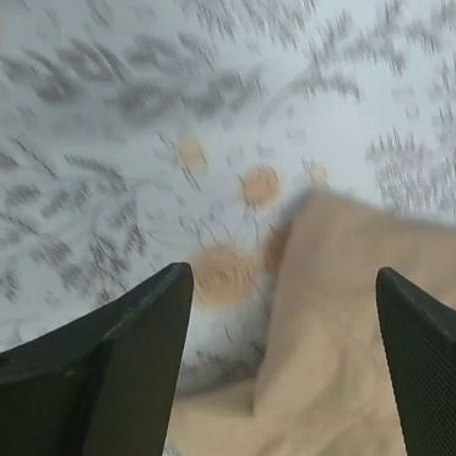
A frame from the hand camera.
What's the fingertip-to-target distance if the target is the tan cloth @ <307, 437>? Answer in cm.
About 14.9 centimetres.
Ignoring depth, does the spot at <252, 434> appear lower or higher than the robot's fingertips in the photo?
Lower.
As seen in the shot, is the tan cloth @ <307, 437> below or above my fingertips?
Below.
